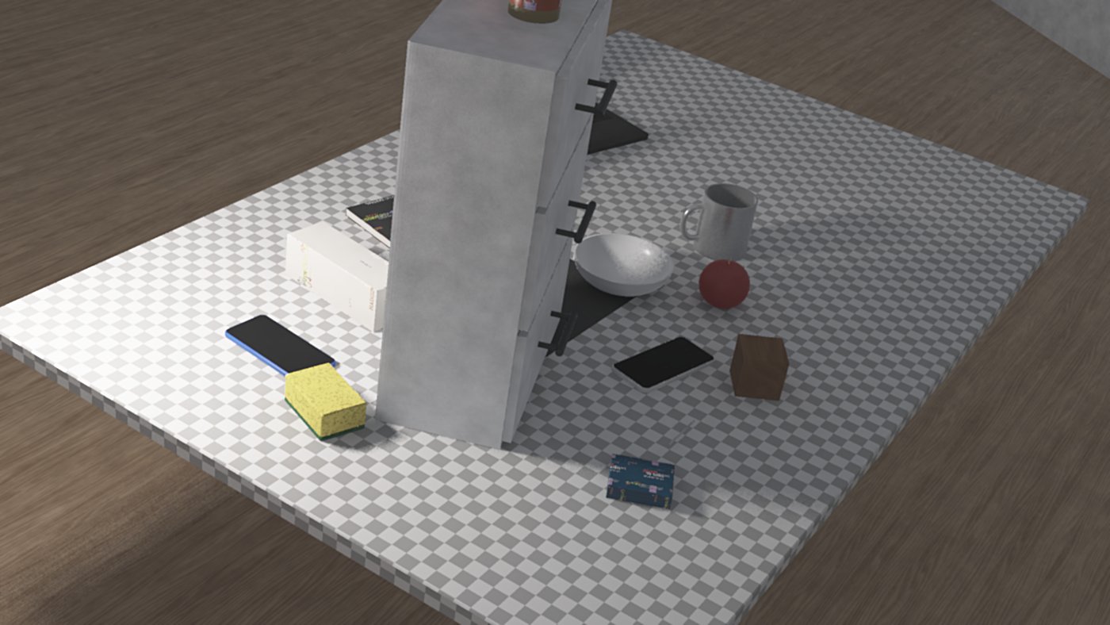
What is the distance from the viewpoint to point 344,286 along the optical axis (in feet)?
6.604

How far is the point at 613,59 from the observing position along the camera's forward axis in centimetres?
298.9

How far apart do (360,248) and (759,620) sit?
1.032 metres

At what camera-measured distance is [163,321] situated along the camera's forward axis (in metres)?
1.956

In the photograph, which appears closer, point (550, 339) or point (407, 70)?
point (407, 70)

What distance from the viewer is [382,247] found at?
2205mm

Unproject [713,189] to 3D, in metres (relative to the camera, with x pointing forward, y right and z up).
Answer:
(2.331, 0.257, 0.200)

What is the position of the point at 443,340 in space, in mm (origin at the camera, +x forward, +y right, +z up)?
(1752, -136, -34)

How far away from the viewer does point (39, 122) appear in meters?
3.789

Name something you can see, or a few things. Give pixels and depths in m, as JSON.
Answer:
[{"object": "bowl", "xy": [622, 263], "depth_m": 2.249}, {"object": "mug", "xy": [722, 221], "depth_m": 2.279}]

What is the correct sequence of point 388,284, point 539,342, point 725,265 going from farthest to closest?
1. point 725,265
2. point 539,342
3. point 388,284

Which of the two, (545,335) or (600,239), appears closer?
(545,335)

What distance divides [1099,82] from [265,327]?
4.069 meters

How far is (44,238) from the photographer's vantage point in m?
3.307

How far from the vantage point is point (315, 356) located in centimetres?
192.1

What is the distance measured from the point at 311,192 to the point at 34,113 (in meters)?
1.836

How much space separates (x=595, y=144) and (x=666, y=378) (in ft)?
2.384

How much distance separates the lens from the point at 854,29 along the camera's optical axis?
17.382 feet
